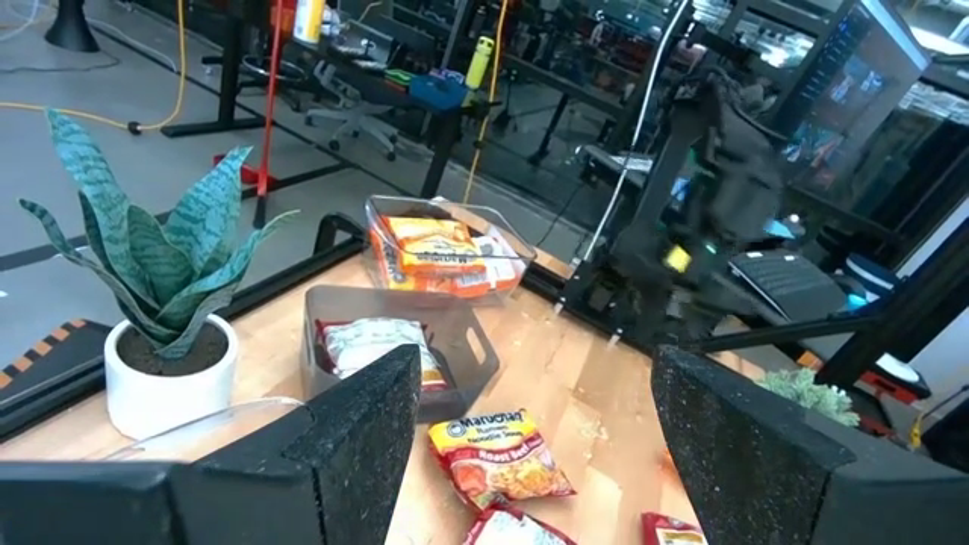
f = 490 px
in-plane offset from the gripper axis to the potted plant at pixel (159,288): left 26.2 cm and down 7.9 cm
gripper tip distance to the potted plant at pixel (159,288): 36.9 cm
